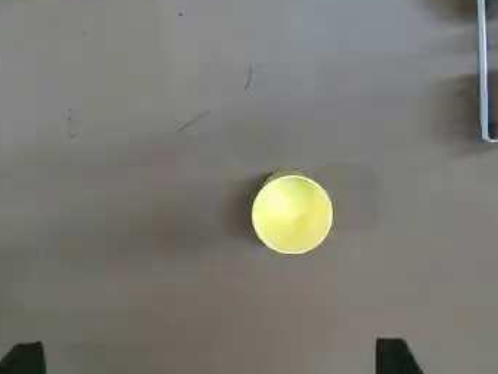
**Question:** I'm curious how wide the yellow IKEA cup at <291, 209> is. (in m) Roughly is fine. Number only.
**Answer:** 0.08

